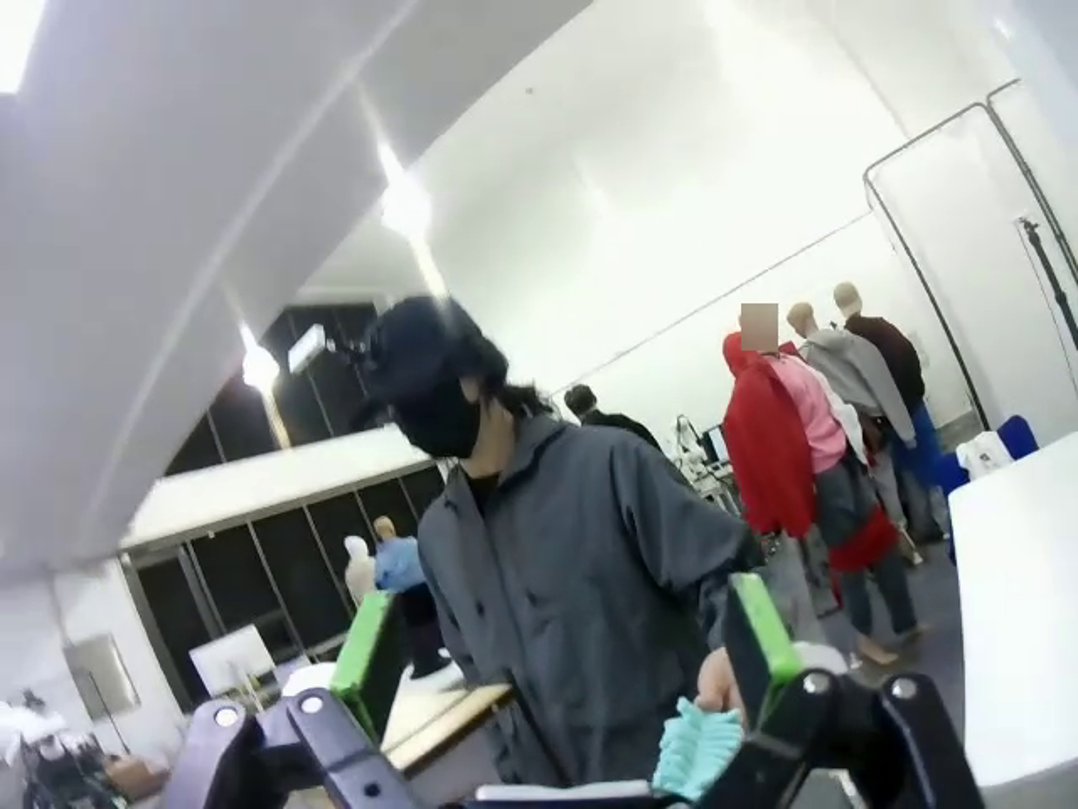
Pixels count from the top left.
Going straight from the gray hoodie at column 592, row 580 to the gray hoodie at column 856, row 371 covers 258 centimeters.
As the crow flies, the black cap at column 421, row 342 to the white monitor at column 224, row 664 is 494 centimeters.
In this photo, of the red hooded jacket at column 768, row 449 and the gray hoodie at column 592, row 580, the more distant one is the red hooded jacket.
